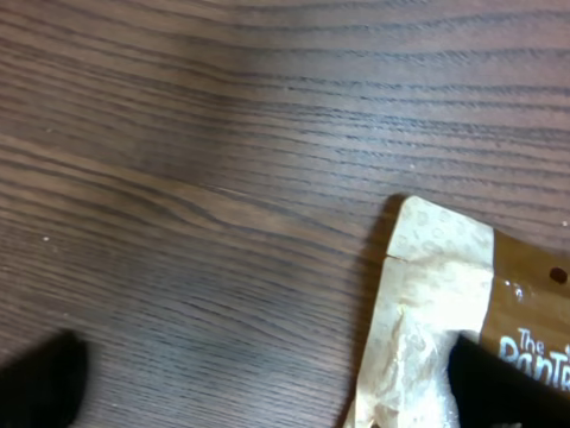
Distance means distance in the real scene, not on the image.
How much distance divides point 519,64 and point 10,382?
201 mm

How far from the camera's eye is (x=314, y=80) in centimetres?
16.5

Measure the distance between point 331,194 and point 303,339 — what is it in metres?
0.07

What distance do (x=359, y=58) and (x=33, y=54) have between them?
140 millimetres

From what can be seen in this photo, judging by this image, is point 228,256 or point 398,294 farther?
point 228,256

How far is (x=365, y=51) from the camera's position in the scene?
164 mm

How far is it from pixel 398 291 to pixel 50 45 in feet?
0.58

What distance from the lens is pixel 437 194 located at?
176mm

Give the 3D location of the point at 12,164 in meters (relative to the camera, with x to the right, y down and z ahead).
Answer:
(-0.124, -0.023, 0.166)

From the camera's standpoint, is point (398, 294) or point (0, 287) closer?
point (398, 294)

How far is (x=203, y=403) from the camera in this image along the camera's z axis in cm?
19.2

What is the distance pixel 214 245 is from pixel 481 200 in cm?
12.1

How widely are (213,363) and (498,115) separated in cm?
17.2

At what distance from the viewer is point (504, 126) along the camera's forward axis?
172mm

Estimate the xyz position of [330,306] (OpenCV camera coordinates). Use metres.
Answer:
(0.021, 0.043, 0.184)

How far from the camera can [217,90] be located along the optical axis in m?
0.16

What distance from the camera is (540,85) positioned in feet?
0.56

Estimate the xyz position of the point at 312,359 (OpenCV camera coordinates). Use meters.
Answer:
(0.013, 0.071, 0.189)

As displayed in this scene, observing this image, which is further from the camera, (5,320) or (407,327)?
(5,320)

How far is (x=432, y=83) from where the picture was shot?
0.17 metres

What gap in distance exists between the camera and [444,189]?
0.18 metres
